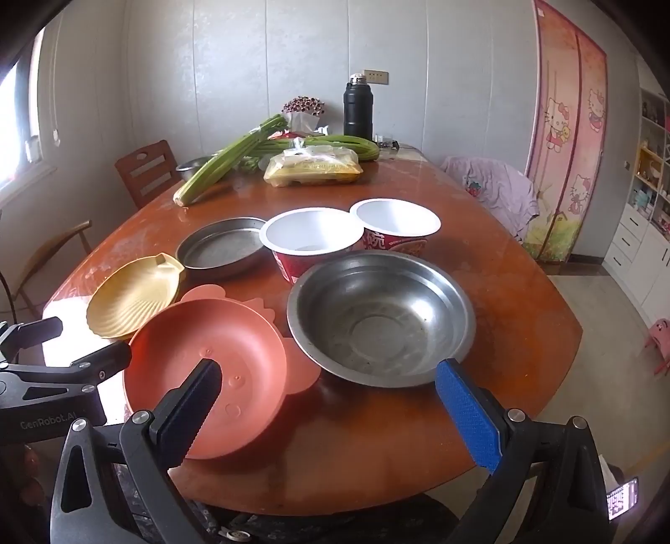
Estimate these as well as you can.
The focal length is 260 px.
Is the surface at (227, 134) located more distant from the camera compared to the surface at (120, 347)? Yes
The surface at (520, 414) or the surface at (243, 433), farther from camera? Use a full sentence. Measured from the camera, the farther of the surface at (520, 414) and the surface at (243, 433) is the surface at (243, 433).
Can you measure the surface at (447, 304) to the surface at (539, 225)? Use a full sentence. The distance from the surface at (447, 304) to the surface at (539, 225) is 192.8 cm.
